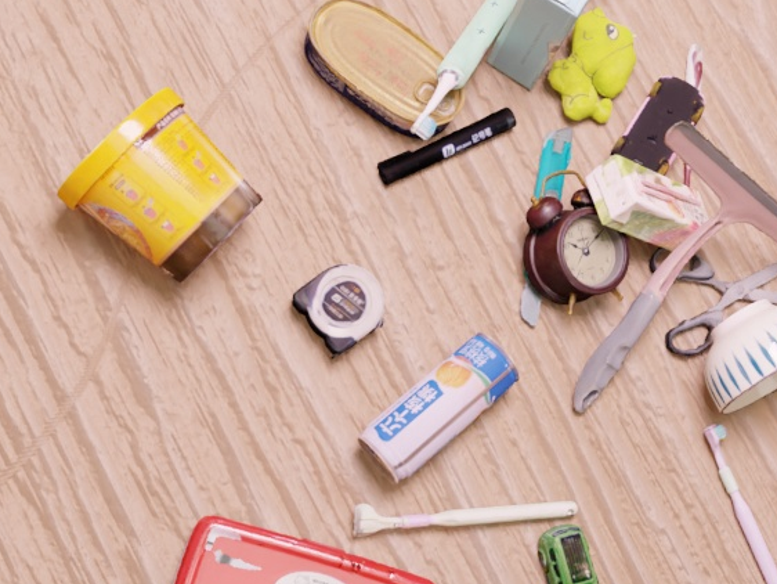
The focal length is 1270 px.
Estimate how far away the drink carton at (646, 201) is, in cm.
109.8
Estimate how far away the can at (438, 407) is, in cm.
103.5
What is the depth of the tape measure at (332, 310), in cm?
104.2
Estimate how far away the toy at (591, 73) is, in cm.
115.8
